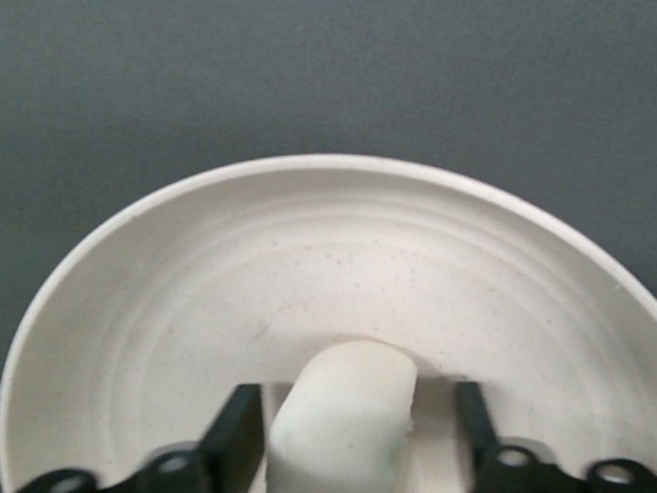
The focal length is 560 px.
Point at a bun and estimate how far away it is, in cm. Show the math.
Position in the image: (340, 446)
Edge pixels: (269, 449), (402, 453)
Apparent size = sqrt((402 - 269)^2 + (453 - 449)^2) = 133 px
Actual size: about 3.2 cm
Depth = focal length * actual size / apparent size = 560 * 3.2 / 133 = 13.5 cm
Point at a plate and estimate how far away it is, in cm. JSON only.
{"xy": [362, 249], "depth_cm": 15.2}
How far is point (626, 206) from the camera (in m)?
0.15
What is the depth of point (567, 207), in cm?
14.9
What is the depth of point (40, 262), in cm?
17.6
